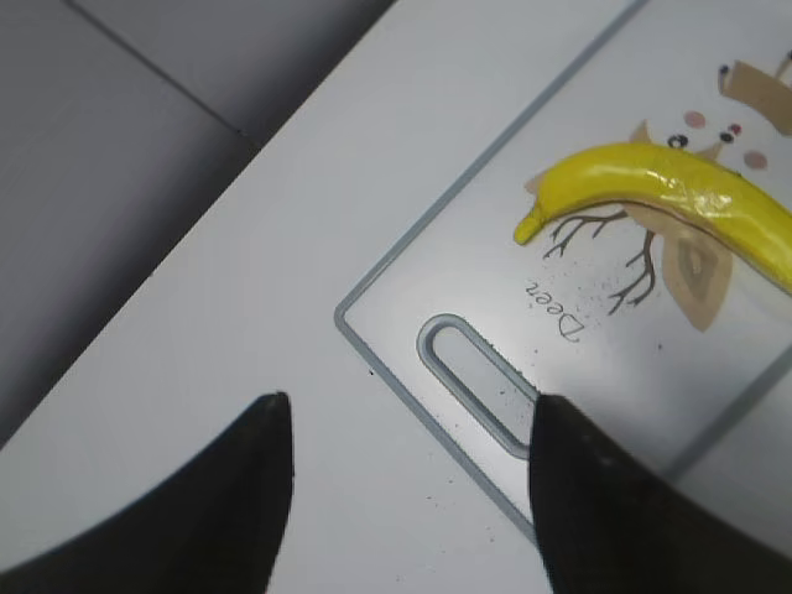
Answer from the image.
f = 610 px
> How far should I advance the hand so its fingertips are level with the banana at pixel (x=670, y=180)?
23.7 cm
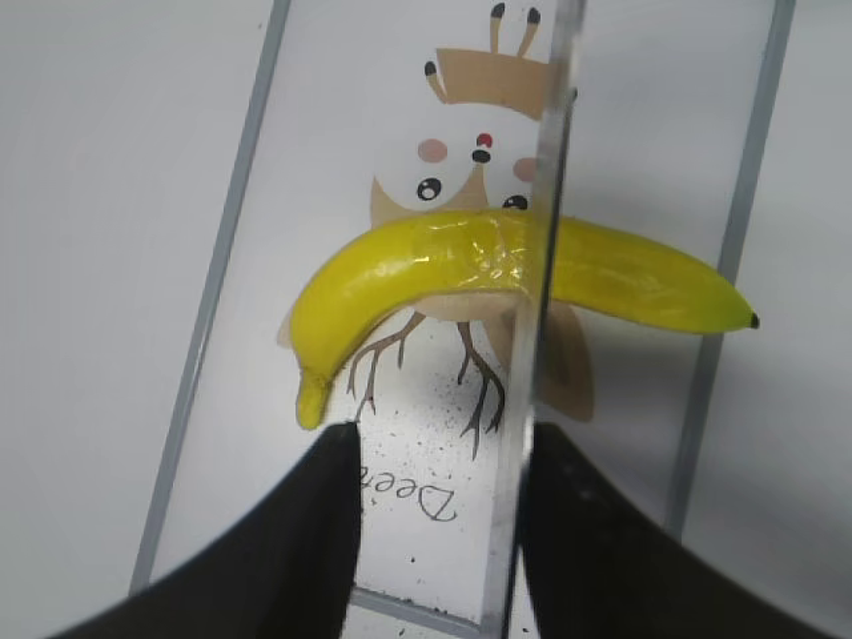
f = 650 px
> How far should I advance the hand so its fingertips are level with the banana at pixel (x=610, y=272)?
13.1 cm
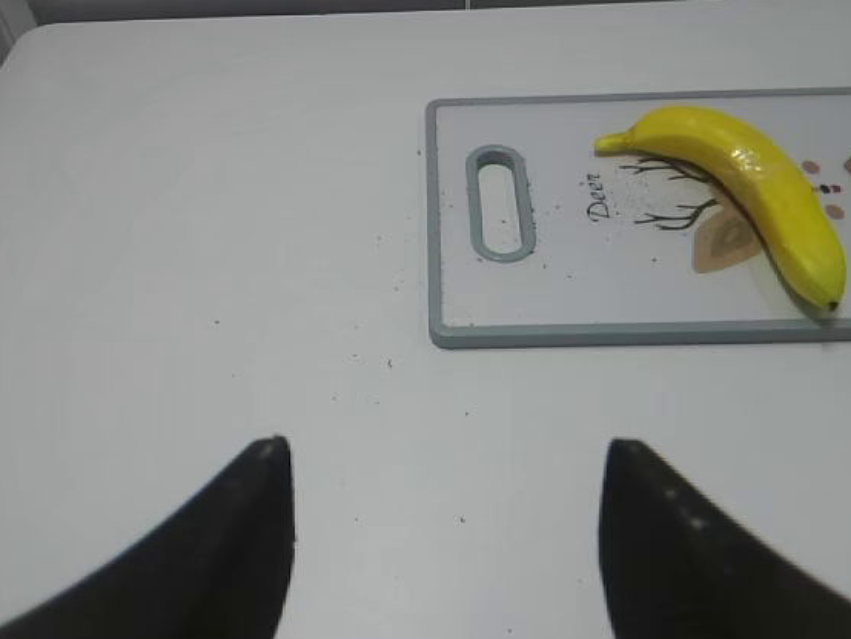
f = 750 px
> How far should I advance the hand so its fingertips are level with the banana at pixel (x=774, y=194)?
33.5 cm
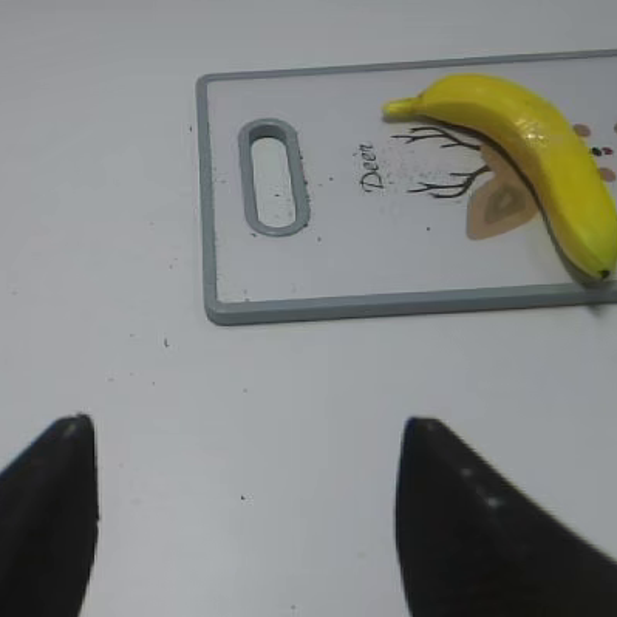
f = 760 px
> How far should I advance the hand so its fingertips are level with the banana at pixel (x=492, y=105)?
38.3 cm
